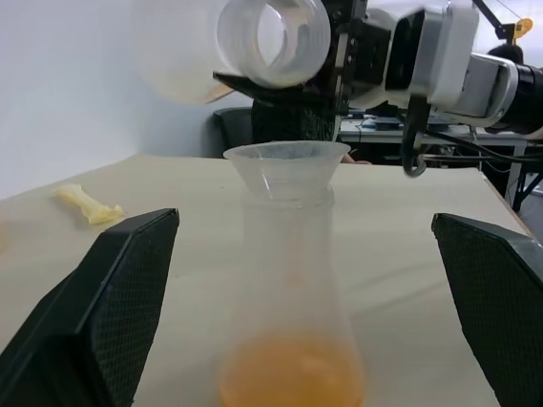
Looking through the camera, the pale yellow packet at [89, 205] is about 22 inches away.
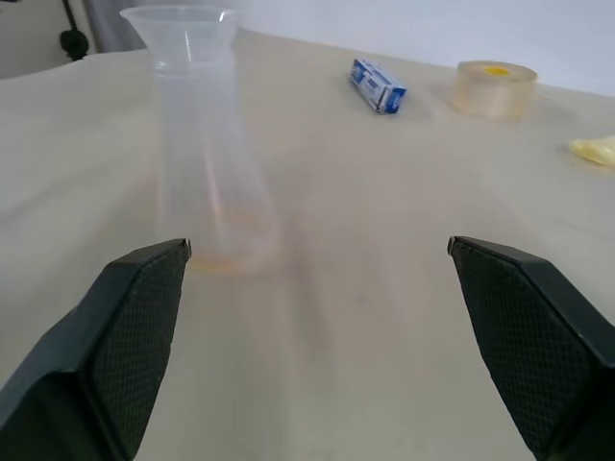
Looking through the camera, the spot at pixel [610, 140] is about 15 inches away.
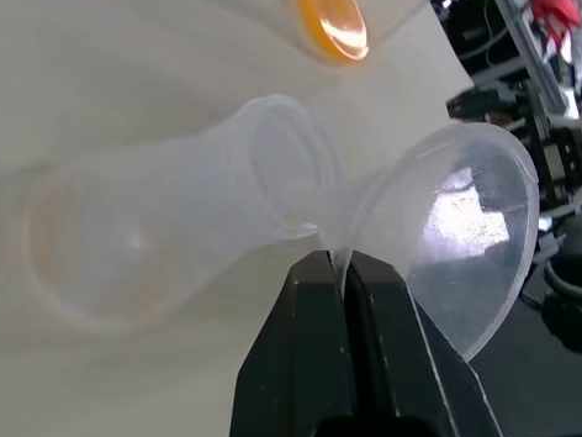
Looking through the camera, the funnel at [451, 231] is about 5 inches away.
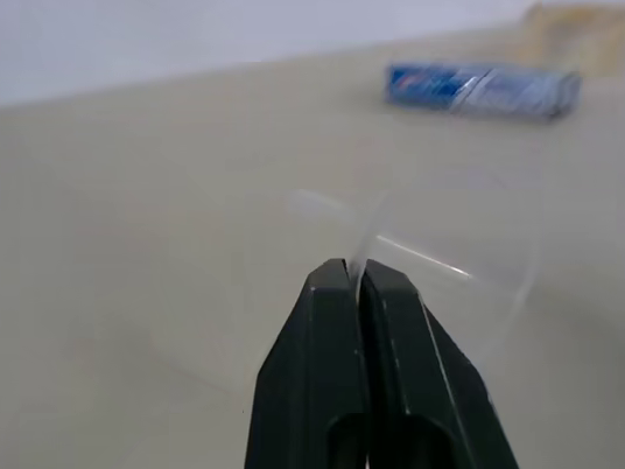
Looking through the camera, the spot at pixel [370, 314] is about 3 inches away.
